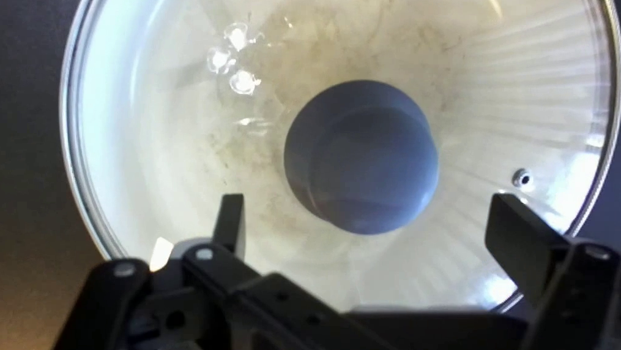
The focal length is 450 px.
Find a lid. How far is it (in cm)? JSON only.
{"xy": [223, 31], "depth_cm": 26.3}
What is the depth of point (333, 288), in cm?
32.1
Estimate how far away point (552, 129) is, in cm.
24.2
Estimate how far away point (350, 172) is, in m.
0.174
